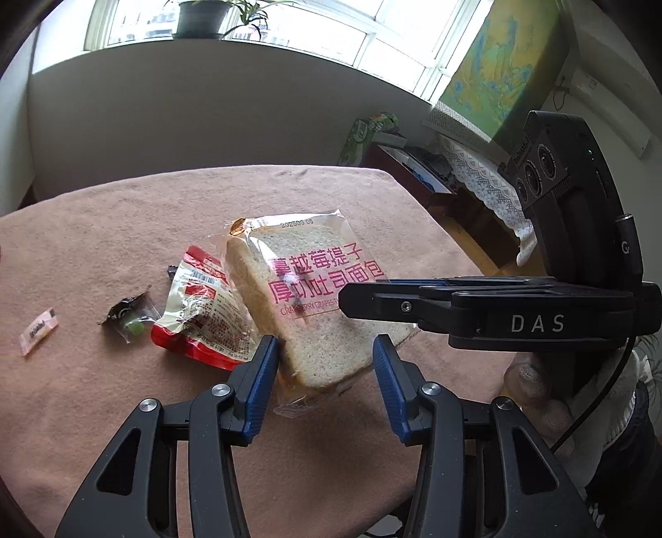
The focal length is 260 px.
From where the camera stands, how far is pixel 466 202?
1.156 metres

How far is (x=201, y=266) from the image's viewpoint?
0.565 feet

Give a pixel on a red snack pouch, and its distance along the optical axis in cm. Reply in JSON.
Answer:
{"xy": [203, 315], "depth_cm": 14.0}

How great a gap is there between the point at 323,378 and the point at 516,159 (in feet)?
0.568

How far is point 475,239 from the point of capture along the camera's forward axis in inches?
45.50

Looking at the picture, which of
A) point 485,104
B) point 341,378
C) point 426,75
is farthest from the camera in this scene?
point 426,75

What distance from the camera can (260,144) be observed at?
722 mm

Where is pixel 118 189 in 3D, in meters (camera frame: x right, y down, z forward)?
(-0.249, -0.103, 0.216)

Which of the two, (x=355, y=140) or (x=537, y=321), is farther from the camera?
(x=355, y=140)

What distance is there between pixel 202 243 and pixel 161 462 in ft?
0.663

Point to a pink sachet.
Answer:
[38,331]

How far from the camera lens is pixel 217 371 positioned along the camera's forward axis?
14.9 centimetres

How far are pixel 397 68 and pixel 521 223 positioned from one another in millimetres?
1478

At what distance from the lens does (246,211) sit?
10.37 inches

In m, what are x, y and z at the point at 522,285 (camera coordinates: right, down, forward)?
(0.075, 0.004, 0.077)

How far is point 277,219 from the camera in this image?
14.4 centimetres

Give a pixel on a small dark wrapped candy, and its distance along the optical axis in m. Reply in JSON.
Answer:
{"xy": [130, 319], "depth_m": 0.136}

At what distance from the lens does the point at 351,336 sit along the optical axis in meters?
0.119

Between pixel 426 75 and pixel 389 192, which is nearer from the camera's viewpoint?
pixel 389 192

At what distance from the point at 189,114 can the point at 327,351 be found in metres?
0.726
